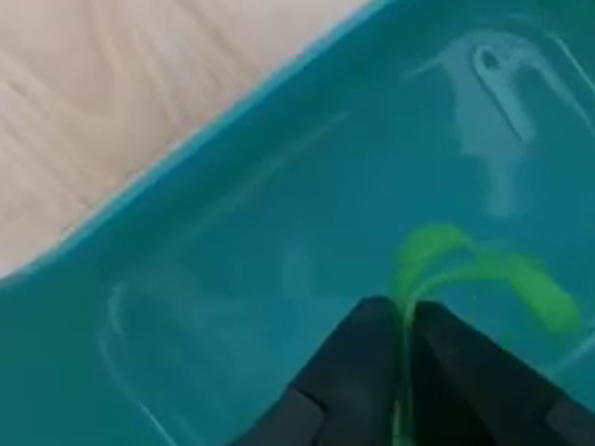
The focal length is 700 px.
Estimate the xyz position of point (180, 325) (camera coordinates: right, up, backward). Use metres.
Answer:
(-0.028, -0.025, -0.172)

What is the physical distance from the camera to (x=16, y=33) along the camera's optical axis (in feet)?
0.554

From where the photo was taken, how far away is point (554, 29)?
145 mm

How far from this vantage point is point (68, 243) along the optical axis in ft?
0.440

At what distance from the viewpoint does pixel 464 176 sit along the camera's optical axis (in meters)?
0.158

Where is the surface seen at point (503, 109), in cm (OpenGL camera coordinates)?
(4.6, 2.5, -15.4)

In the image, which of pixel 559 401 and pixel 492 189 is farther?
pixel 492 189

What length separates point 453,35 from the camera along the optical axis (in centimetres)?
15.1

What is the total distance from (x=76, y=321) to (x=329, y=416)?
0.110 meters

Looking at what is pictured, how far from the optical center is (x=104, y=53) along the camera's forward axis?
167 millimetres

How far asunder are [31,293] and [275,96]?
0.062 m

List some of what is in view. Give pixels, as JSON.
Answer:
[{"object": "green rubber band", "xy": [479, 271]}]

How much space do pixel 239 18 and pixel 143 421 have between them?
0.099 meters

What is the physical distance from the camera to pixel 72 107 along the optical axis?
17.0 cm

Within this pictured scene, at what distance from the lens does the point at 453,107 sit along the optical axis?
0.155 meters

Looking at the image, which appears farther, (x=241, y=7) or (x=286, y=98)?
(x=241, y=7)

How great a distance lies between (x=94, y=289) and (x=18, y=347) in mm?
26

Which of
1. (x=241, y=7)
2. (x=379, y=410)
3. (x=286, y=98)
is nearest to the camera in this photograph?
(x=379, y=410)
